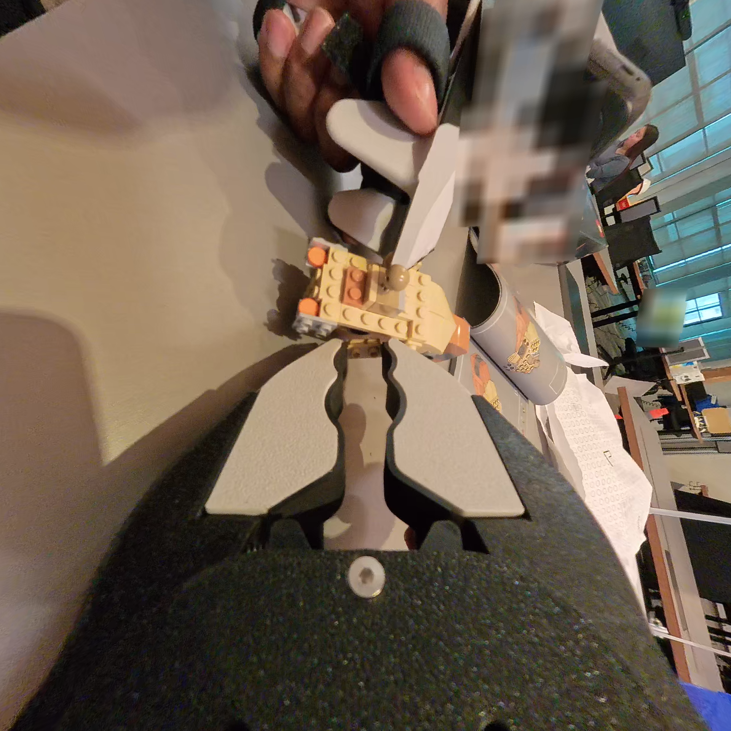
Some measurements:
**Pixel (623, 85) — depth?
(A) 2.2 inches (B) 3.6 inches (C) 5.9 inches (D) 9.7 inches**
(C)

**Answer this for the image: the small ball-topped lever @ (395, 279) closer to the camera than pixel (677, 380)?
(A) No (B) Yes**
(B)

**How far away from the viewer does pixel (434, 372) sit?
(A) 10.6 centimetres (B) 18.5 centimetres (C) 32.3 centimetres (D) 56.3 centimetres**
(A)

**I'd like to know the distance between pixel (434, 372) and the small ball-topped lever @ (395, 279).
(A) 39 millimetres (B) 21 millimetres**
(A)

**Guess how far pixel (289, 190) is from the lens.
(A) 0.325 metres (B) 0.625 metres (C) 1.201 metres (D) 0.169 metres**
(D)

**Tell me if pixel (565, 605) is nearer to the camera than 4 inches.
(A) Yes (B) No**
(A)

